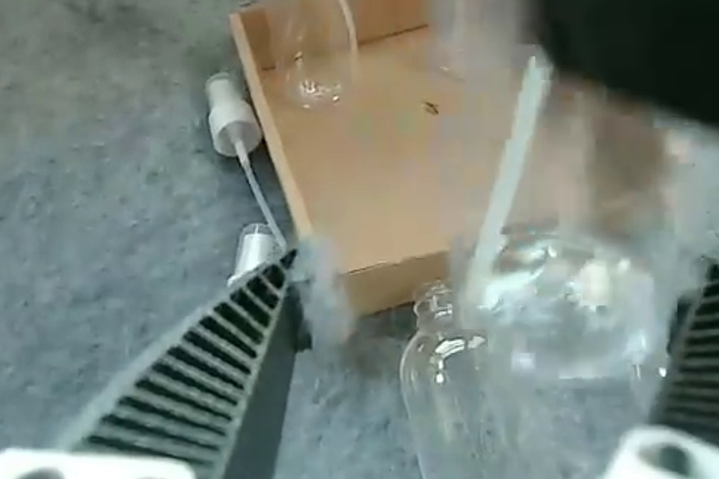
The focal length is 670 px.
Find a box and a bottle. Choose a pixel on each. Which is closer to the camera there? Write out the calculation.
Box: pixel (363, 163), depth ≈ 31.1 cm
Bottle: pixel (458, 445), depth ≈ 23.9 cm
Compare the depths: 23.9 < 31.1
Answer: bottle
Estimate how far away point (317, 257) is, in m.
0.13
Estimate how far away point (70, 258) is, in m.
0.29
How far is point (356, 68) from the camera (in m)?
0.34
